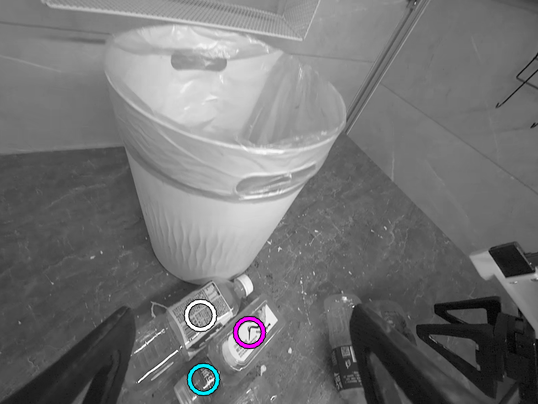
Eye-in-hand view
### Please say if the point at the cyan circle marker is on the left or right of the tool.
left

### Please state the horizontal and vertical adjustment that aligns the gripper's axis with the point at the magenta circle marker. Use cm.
1.0 right / 21.1 down

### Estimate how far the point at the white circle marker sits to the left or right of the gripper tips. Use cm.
5.5 left

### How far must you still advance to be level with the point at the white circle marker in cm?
14.2

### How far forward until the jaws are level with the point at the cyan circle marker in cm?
8.9

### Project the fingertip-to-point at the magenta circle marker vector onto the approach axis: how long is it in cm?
13.4

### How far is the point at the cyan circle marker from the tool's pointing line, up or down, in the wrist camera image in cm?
22.7 down

